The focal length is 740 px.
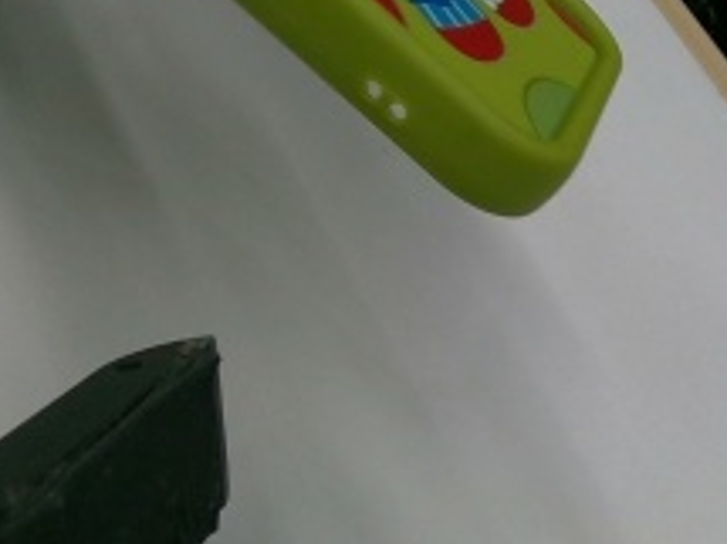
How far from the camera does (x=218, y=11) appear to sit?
9.28 inches

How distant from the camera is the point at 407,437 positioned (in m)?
0.184

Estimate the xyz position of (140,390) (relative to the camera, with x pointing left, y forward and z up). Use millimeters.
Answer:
(22, 78, -12)

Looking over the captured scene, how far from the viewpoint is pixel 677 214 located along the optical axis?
0.301 metres

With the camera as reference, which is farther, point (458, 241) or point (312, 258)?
point (458, 241)

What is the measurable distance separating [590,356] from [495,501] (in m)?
0.067

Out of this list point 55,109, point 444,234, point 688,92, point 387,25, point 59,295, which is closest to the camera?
point 387,25

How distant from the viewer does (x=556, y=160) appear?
0.360 feet

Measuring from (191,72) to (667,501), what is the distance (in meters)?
0.187

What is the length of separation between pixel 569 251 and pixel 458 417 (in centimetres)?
8.9

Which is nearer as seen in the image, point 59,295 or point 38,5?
point 59,295

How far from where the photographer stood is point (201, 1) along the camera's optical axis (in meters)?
0.235

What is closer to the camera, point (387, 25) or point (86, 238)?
point (387, 25)

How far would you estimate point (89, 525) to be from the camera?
0.067m

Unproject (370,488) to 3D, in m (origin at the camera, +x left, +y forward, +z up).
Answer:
(-0.002, 0.172, -0.051)

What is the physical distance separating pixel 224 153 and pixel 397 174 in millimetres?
54

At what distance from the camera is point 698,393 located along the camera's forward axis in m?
0.244

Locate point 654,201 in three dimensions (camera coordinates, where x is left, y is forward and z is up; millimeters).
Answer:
(-123, 298, 31)

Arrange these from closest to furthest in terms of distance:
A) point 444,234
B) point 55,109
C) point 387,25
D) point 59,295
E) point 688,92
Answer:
point 387,25 < point 59,295 < point 55,109 < point 444,234 < point 688,92

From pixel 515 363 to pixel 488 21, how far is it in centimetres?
11.3

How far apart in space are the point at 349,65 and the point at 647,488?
0.165m

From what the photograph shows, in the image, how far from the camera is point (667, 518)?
20.7 centimetres

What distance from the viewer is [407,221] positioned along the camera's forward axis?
22.4cm
